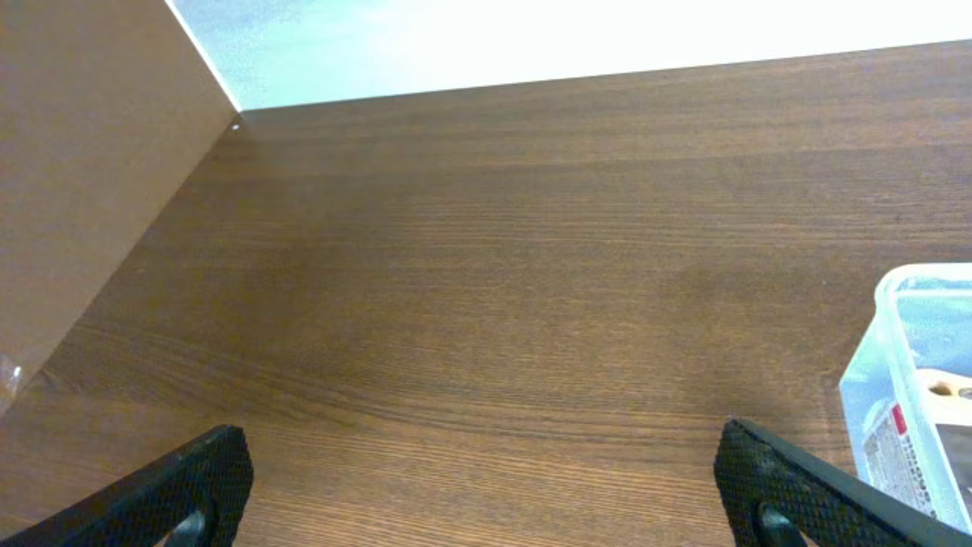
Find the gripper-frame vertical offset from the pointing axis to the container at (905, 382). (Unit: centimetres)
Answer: down: 5.5
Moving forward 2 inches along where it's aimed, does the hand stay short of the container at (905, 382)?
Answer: yes
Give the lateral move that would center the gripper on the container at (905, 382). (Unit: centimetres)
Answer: right: 17.1
